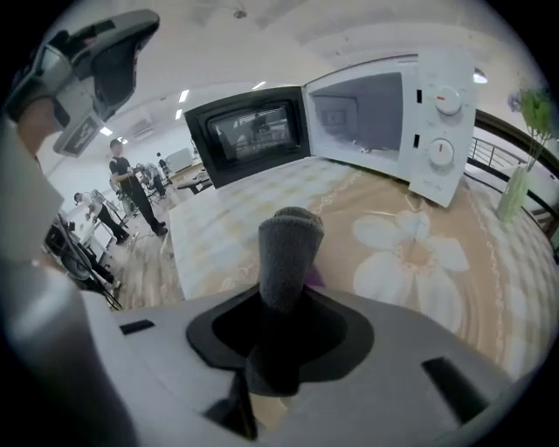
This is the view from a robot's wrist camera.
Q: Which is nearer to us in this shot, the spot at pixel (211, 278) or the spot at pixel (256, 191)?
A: the spot at pixel (211, 278)
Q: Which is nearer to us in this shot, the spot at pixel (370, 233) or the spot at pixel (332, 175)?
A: the spot at pixel (370, 233)
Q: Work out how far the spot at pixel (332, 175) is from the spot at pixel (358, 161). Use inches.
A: 3.3 inches
